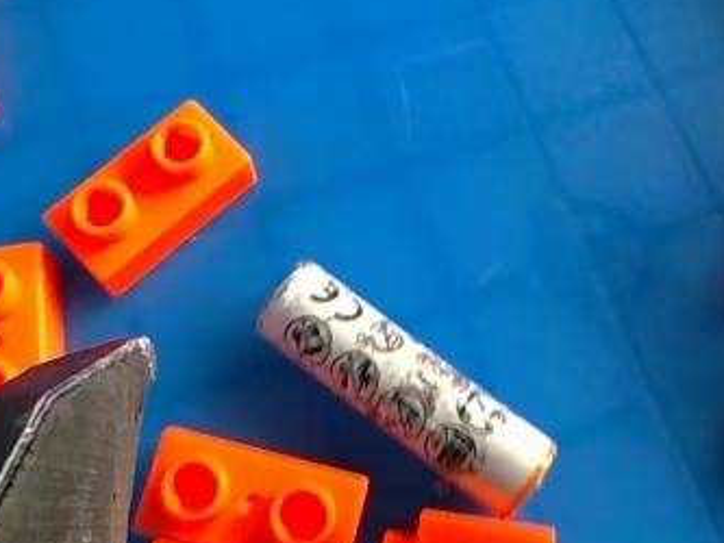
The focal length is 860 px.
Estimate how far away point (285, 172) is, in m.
0.153
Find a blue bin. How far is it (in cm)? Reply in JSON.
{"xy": [501, 20], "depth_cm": 16.4}
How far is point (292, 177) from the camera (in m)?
0.153
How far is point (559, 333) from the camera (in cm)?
14.5
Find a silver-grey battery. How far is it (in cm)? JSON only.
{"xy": [481, 448], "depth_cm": 12.4}
